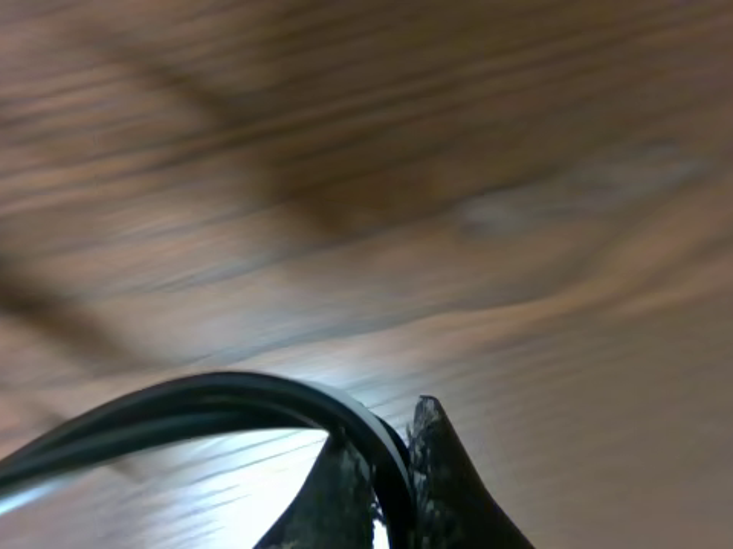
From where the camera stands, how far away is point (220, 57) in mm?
144

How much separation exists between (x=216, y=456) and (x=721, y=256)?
0.607 feet

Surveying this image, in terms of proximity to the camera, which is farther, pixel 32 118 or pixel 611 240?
pixel 611 240

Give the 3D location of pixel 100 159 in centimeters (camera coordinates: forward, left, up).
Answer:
(14.5, 7.7, 3.4)

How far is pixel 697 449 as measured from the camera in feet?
0.59

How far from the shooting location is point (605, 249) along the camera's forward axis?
0.539ft

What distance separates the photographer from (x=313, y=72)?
14.7 centimetres

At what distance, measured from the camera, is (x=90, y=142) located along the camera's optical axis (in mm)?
145

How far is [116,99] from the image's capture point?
0.471 feet

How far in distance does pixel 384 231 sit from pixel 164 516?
4.61 inches

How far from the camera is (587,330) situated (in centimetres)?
16.8

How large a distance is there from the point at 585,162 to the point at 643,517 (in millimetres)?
134

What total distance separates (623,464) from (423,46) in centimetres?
16.1

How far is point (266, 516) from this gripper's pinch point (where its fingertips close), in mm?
92

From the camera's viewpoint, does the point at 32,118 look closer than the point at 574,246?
Yes

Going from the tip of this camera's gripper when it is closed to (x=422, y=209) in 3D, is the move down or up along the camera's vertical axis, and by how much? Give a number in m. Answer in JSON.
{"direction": "up", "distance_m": 0.055}

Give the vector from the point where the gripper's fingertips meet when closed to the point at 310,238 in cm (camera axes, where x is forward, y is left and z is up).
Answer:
(6.0, 2.0, 4.6)

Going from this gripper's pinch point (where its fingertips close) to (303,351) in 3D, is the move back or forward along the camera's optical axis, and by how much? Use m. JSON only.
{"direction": "forward", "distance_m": 0.065}

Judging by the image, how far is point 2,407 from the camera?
6.03 inches

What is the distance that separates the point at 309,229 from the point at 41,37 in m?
0.09

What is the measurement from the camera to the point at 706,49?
0.16 m

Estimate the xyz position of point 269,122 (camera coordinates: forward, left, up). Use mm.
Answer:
(148, 29, 45)

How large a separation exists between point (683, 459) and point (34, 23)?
255mm

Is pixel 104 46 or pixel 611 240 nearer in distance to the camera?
pixel 104 46

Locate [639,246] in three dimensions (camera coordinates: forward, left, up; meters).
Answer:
(0.165, -0.093, 0.010)
